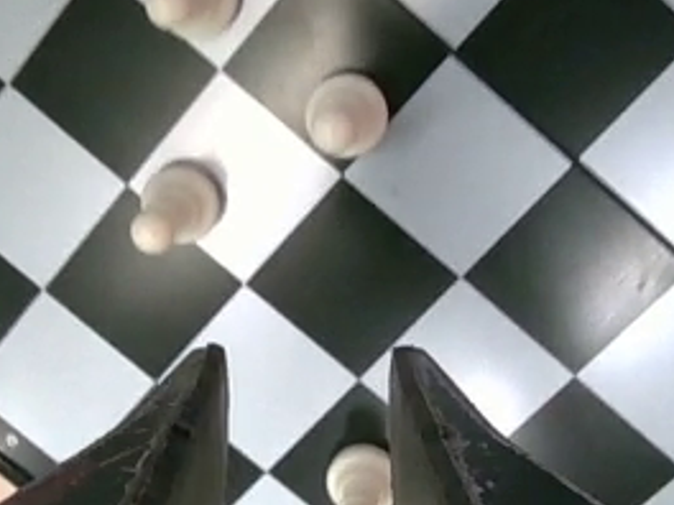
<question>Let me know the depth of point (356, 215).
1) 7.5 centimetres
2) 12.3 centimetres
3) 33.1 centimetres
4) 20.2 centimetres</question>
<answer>4</answer>
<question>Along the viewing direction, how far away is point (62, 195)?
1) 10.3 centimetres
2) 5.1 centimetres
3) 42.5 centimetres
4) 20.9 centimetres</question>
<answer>4</answer>
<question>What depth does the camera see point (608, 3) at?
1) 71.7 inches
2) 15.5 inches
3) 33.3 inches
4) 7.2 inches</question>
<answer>4</answer>
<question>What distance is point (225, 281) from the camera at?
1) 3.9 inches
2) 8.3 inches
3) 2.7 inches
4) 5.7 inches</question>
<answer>2</answer>
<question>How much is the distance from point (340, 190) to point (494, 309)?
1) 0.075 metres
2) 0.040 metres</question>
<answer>2</answer>
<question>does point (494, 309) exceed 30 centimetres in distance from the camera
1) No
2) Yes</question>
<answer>1</answer>
